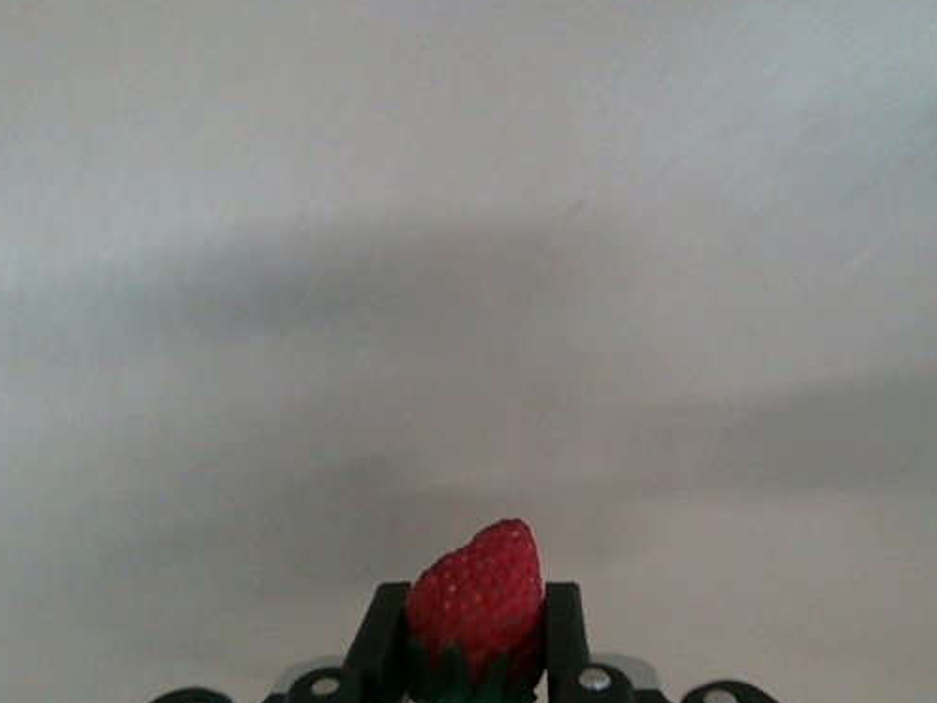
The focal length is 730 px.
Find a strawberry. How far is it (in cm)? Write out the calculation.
Location: (473, 607)
Endpoints: (407, 623), (541, 623)
Apparent size = 541 - 407 = 134 px
Actual size ≈ 2.5 cm
Depth = focal length * actual size / apparent size = 730 * 2.5 / 134 = 13.6 cm
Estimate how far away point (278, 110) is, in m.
0.227
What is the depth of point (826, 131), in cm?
21.6
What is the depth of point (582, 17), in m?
0.215
